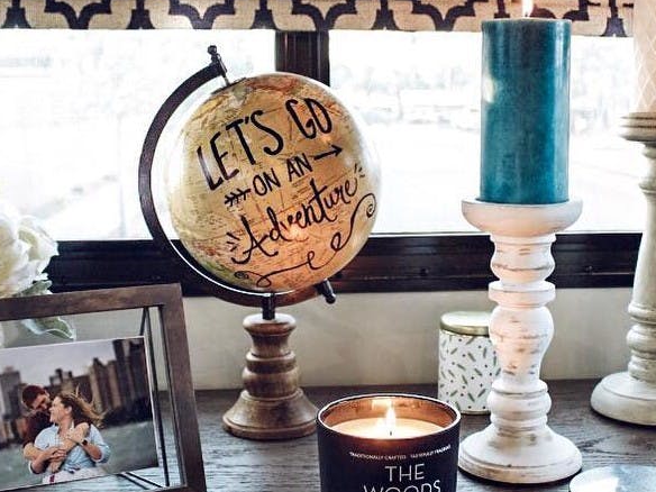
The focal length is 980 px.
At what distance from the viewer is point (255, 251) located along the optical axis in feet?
3.55

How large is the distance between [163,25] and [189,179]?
355 millimetres

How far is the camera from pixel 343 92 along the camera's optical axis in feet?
4.82

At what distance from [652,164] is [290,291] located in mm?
504

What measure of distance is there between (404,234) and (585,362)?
344 mm

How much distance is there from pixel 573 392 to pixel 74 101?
837mm

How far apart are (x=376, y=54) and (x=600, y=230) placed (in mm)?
442

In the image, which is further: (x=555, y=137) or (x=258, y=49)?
(x=258, y=49)

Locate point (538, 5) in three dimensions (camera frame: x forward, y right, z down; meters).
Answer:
(1.37, 0.30, -0.34)

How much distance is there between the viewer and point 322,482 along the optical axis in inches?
38.5

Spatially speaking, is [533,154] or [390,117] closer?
[533,154]

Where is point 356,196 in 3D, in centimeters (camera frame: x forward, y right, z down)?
(111, 3, -6)

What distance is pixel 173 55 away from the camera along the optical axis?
4.73ft

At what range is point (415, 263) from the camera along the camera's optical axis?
1.46m

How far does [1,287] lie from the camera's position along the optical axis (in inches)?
42.9

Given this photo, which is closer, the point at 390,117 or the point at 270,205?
the point at 270,205

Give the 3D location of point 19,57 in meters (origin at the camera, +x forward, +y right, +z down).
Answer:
(1.43, -0.44, -0.27)

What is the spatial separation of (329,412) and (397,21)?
600mm

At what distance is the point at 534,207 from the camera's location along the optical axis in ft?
3.32

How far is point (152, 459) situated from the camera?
3.38 feet

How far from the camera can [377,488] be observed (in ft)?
3.07
